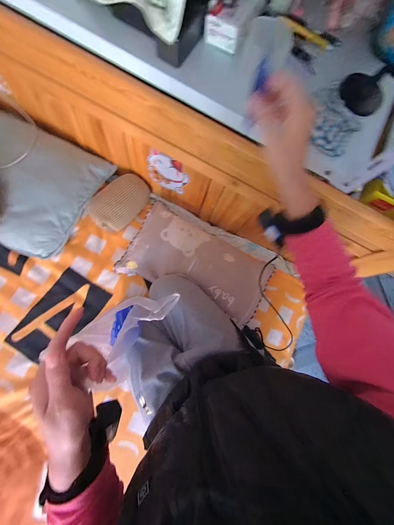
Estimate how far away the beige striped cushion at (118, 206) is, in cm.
73.0
